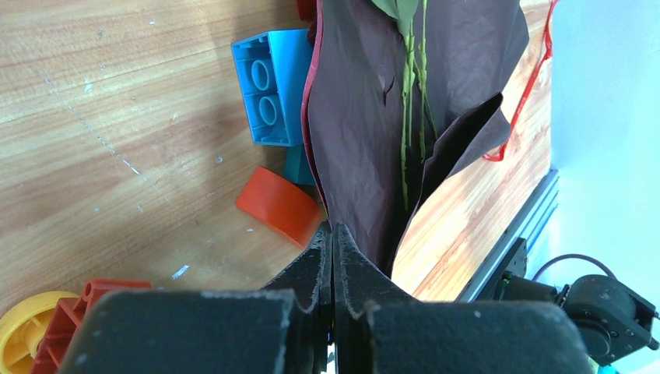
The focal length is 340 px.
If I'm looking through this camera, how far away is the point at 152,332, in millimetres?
Approximately 32 mm.
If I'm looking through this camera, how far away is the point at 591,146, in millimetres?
Approximately 577 mm.
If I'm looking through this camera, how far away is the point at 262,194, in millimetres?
Approximately 173 mm.
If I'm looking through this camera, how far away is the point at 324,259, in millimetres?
Approximately 101 mm.
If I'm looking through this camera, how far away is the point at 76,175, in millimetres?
Approximately 121 mm.
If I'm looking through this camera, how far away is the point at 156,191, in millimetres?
Approximately 142 mm.
